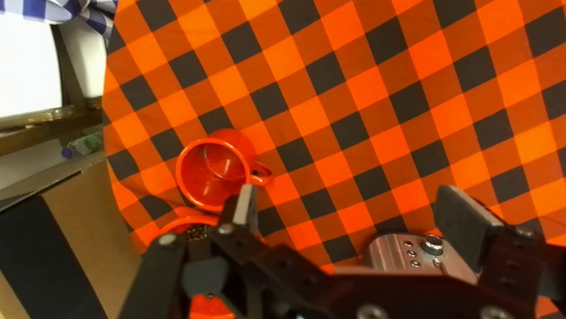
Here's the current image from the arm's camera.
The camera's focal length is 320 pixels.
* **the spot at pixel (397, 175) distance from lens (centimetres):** 44.8
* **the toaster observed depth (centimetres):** 41.8
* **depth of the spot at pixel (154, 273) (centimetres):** 9.2
